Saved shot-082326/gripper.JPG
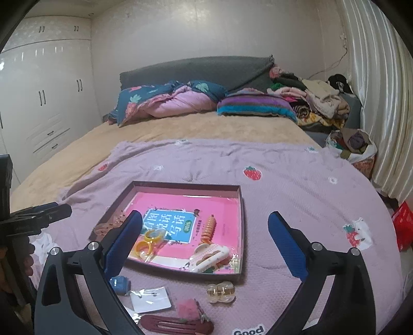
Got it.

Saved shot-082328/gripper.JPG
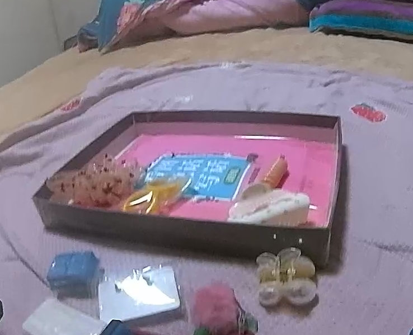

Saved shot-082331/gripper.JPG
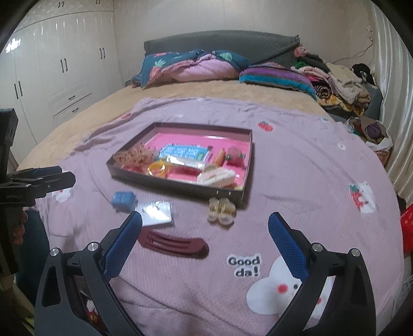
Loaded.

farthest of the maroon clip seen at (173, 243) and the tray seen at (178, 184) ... the tray
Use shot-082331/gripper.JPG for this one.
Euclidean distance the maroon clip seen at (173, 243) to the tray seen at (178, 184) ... 0.10 m
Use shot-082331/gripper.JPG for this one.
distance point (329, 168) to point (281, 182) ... 0.16 m
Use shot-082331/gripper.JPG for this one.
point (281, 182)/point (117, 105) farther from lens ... point (117, 105)
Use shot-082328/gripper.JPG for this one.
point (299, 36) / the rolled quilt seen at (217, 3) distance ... 0.40 m
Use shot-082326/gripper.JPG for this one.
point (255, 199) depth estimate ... 0.38 m
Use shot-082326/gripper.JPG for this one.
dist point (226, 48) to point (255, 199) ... 2.16 m
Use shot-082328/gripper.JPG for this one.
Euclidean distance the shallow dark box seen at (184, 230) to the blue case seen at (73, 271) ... 0.10 m
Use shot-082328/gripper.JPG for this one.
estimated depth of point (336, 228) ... 0.28 m
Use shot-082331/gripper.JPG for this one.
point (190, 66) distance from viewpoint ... 1.17 m
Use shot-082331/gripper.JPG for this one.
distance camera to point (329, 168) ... 0.30 m
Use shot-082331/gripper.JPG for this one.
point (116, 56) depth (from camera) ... 2.00 m
